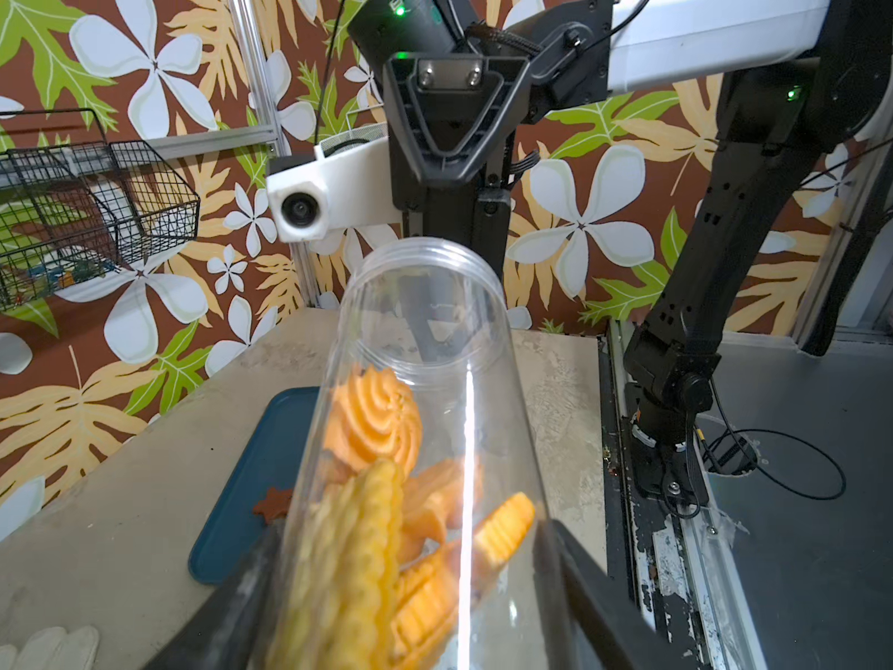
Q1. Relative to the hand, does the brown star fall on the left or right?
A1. left

